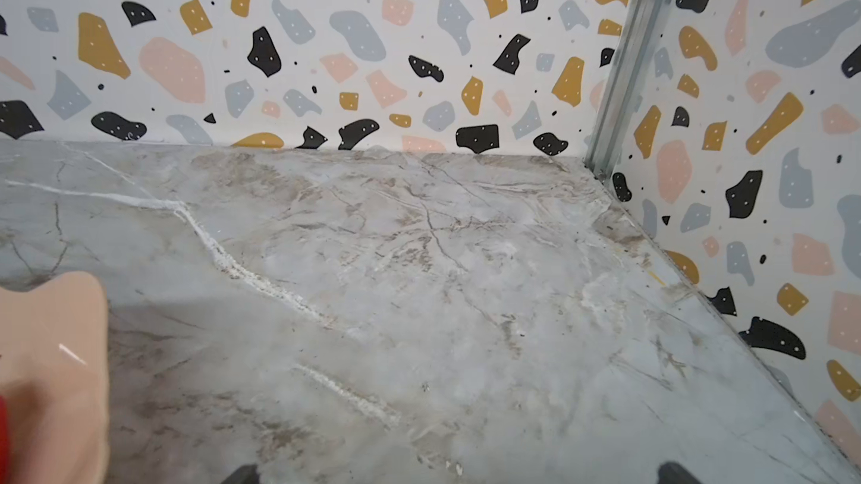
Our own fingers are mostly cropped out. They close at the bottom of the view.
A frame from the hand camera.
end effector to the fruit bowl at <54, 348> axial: 7 centimetres
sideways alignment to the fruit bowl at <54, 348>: left by 16 centimetres
